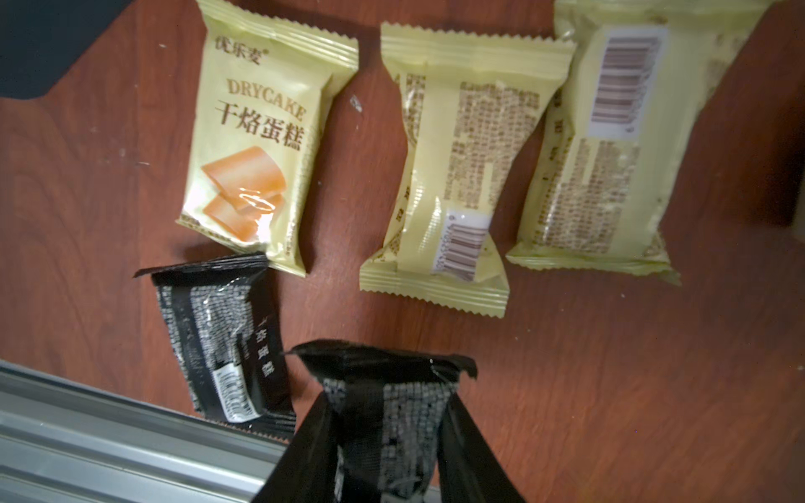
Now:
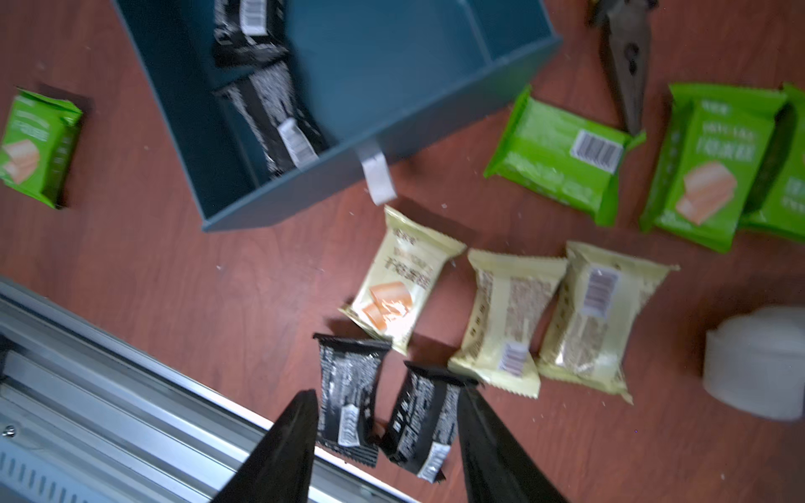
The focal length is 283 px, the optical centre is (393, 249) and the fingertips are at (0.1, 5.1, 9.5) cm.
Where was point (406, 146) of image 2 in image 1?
out of view
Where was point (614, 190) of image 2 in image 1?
out of view
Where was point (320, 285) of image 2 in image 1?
[151, 190]
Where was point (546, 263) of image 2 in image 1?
[531, 55]
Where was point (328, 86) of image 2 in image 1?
out of view
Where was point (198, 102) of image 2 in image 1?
out of view
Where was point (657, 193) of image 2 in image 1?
out of view
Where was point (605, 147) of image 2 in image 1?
out of view
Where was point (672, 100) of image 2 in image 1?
out of view
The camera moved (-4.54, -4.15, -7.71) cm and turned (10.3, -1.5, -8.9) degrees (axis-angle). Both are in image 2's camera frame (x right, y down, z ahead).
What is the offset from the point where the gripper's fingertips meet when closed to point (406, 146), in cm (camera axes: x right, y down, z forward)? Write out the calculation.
In image 1: out of view, so can't triangulate
Depth ≈ 16.5 cm
Right of the camera ≈ 0.8 cm
Down from the camera ≈ -5.6 cm
From the fingertips = (right, down, depth) - fingertips = (0.8, -5.6, 16.5) - (0.1, 5.1, 9.5) = (0.7, -10.7, 7.0) cm
Would closing now pinch that exact spot? no
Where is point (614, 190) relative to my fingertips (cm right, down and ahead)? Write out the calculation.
In image 1: out of view, so can't triangulate
Depth ≈ 16.2 cm
Right of the camera ≈ 12.7 cm
Down from the camera ≈ -3.2 cm
From the fingertips = (right, down, depth) - fingertips = (12.7, -3.2, 16.2) - (0.1, 5.1, 9.5) = (12.6, -8.3, 6.7) cm
Would closing now pinch that exact spot? no
